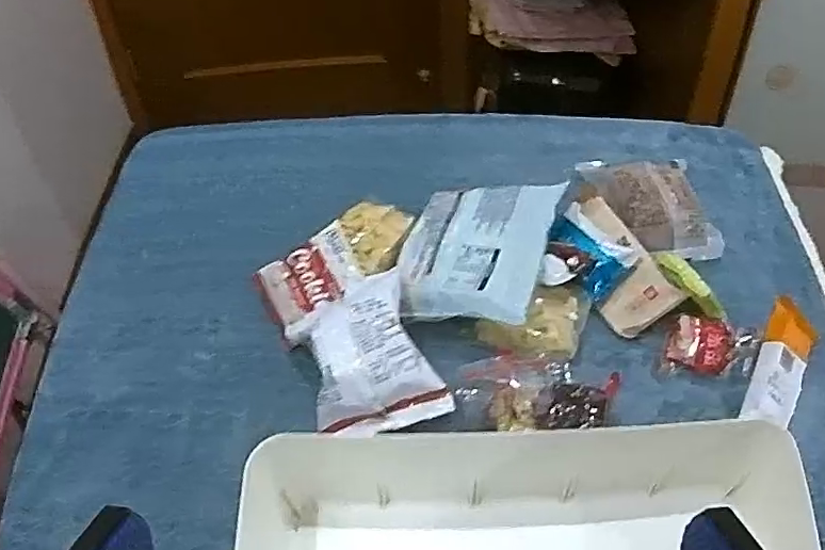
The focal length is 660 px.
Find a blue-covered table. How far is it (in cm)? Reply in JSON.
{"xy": [160, 377], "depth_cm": 48.1}
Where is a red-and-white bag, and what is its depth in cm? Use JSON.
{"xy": [373, 356], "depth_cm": 42.3}
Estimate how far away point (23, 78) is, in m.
1.112
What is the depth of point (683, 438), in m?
0.355
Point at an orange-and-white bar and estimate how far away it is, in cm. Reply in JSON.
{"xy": [778, 361], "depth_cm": 42.6}
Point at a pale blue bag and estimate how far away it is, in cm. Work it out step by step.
Position in the image: (480, 249)
Endpoints: (406, 249), (545, 252)
Size in the image = sqrt((545 - 406)^2 + (252 - 249)^2) = 139 px
Actual size ≈ 10.6 cm
Depth = focal length * actual size / size in the image = 660 * 10.6 / 139 = 50.3 cm
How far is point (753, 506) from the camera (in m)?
0.369
